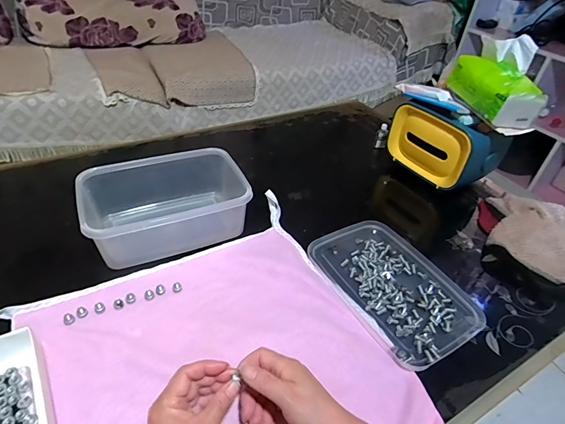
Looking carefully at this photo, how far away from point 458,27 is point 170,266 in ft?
8.164

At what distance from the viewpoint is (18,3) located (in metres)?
1.367

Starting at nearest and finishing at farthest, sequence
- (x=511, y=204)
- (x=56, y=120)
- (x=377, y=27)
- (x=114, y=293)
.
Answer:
(x=114, y=293) < (x=511, y=204) < (x=56, y=120) < (x=377, y=27)

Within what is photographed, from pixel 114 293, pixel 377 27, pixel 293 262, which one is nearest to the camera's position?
pixel 114 293

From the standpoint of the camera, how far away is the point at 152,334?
0.448 meters

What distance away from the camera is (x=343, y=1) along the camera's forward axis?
2.125m

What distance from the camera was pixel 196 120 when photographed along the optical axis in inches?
52.41

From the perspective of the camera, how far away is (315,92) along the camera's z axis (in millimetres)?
1585

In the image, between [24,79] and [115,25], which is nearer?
[24,79]

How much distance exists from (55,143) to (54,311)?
85.0 cm

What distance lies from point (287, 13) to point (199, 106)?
115.7 centimetres

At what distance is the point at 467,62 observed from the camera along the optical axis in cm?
66.0

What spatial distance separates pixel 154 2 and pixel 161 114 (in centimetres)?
58.3

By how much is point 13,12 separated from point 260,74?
979 millimetres

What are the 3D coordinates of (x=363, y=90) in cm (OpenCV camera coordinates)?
(38.3, -57.8, 170.4)

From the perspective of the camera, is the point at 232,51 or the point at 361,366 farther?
the point at 232,51

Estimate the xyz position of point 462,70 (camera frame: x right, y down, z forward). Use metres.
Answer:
(0.333, -0.261, 0.663)

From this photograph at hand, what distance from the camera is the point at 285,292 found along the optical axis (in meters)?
0.506

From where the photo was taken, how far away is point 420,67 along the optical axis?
191.7 centimetres

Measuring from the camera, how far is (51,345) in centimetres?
42.3

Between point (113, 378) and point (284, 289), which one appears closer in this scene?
point (113, 378)

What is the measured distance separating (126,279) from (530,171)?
1.866 m

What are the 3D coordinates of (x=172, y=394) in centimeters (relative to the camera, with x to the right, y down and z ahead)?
(-10.1, 16.8, 33.1)
